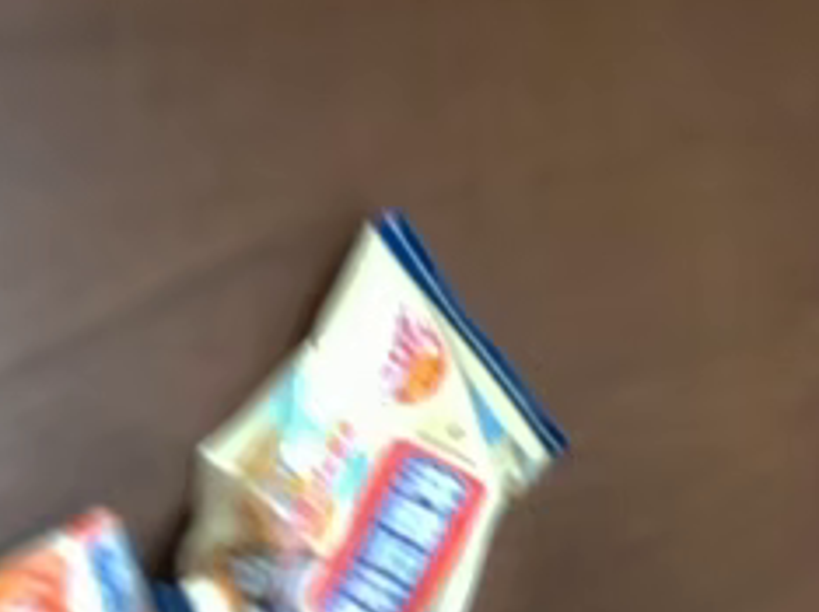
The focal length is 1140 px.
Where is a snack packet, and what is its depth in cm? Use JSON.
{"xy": [362, 473], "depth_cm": 44.3}
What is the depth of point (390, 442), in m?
0.446
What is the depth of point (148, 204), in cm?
43.5
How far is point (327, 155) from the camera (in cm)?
47.8
